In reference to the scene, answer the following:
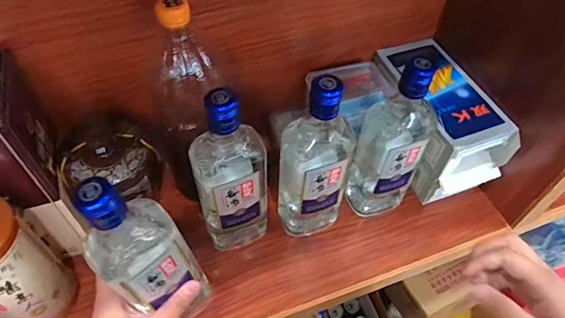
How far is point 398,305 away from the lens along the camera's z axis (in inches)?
45.88

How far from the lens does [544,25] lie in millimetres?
453

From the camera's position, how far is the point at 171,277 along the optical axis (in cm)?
39.2

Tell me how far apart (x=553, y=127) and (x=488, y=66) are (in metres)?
0.107

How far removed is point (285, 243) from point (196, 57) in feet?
0.868

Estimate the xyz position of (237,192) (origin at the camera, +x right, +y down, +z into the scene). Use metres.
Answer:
(-0.046, 0.034, 0.435)

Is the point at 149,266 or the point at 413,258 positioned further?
the point at 413,258

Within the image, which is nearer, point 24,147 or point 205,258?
point 24,147

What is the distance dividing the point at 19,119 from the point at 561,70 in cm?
55.2

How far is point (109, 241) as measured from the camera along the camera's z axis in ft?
1.100

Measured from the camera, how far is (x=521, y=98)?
526 millimetres

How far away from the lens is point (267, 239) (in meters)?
0.547

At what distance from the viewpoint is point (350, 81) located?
56.7 cm

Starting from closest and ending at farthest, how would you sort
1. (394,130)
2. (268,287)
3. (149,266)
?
(149,266), (394,130), (268,287)

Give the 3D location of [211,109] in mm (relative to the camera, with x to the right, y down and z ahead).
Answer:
(-61, -43, 366)

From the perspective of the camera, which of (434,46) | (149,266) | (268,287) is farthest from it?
(434,46)

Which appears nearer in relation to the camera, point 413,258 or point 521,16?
point 521,16

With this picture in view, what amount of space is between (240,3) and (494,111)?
13.05 inches

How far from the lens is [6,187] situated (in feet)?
1.283

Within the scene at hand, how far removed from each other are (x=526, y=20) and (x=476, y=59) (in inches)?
3.46

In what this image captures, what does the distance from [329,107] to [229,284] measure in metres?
0.267

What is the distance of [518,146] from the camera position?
1.627 ft

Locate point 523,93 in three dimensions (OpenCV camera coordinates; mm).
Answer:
(296, -80, 521)
